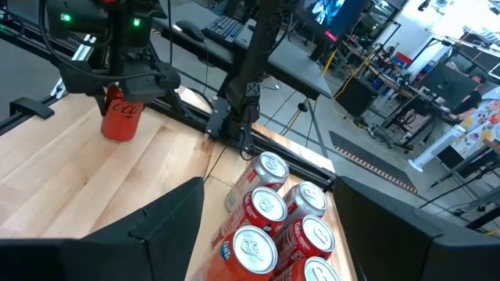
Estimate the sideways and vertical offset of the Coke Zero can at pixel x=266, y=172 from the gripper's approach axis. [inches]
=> 1 right, 5 down
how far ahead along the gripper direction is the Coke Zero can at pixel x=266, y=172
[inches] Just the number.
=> 10
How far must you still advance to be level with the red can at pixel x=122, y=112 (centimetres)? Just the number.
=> 36
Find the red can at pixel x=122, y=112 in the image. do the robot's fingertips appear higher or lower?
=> lower
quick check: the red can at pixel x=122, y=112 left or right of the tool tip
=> left
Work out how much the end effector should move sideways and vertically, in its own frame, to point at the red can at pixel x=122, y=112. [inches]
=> 10 left, 2 down
